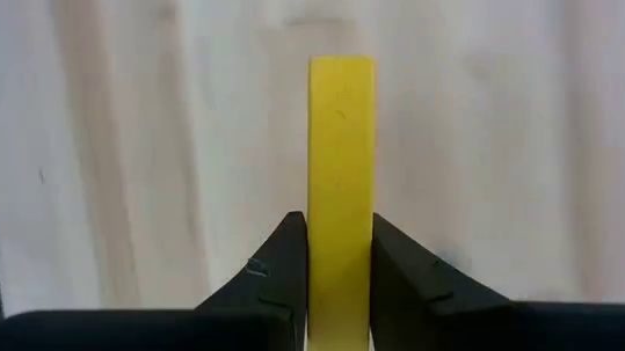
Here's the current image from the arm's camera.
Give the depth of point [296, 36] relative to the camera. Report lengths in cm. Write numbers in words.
Nineteen centimetres
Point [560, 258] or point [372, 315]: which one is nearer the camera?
Point [372, 315]
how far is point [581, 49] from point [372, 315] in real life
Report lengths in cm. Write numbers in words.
Sixteen centimetres
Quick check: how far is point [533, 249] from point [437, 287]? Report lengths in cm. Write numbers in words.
Fourteen centimetres
